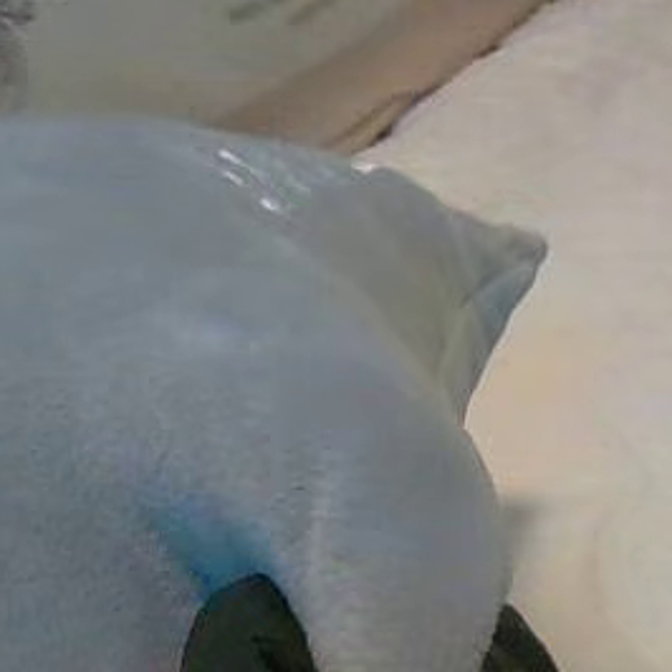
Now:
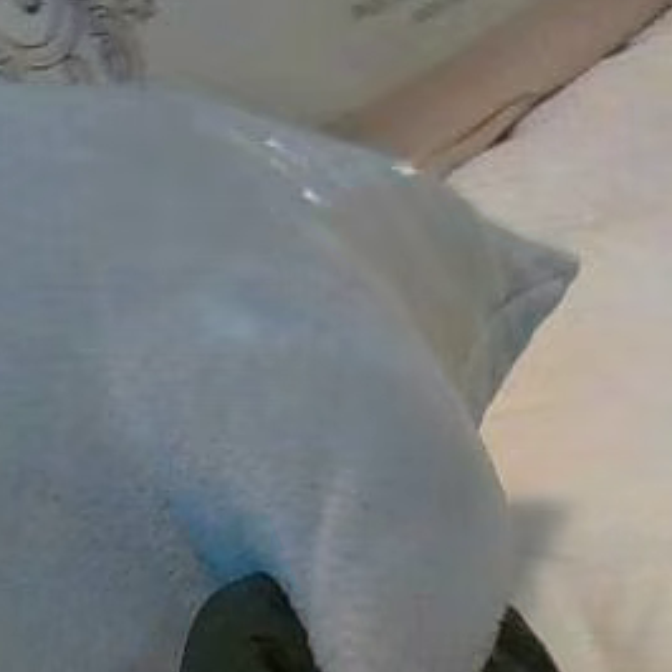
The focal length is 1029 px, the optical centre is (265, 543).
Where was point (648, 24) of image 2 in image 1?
[515, 25]
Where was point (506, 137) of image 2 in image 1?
[386, 135]
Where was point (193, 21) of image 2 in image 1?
[73, 25]
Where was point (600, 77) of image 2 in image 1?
[472, 76]
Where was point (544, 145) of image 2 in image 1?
[422, 142]
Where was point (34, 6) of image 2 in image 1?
out of view
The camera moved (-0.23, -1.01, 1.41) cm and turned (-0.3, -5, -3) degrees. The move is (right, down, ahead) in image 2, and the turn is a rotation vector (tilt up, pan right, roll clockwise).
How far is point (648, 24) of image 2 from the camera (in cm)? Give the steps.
In image 1: (515, 25)
Lens distortion: small
Without the rotation = (515, 25) rotated by (0.3, 5, 3) degrees = (641, 21)
Shift in x = 641 - 648 = -7 px, too small to triangulate
Estimated depth: about 101.0 cm
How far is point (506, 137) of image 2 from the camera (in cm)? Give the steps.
In image 1: (386, 135)
Lens distortion: small
Without the rotation = (386, 135) rotated by (0.3, 5, 3) degrees = (500, 132)
Shift in x = 500 - 506 = -6 px, too small to triangulate
Estimated depth: about 82.4 cm
